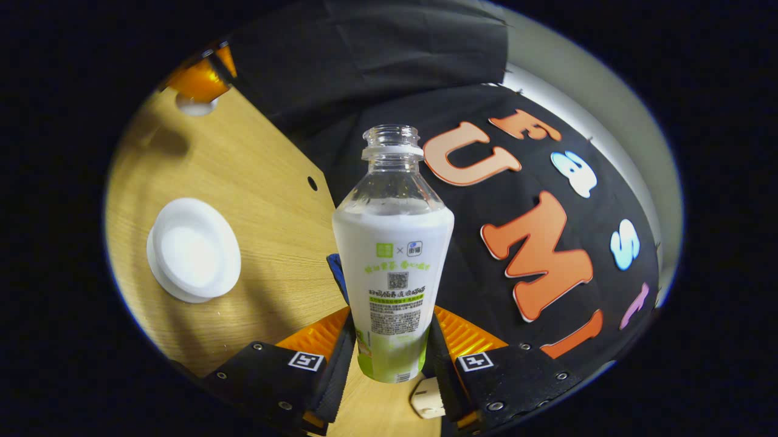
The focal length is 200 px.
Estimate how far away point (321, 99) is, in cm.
61.4
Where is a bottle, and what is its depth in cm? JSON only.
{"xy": [392, 219], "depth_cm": 7.5}
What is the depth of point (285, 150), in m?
0.557
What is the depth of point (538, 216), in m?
0.468
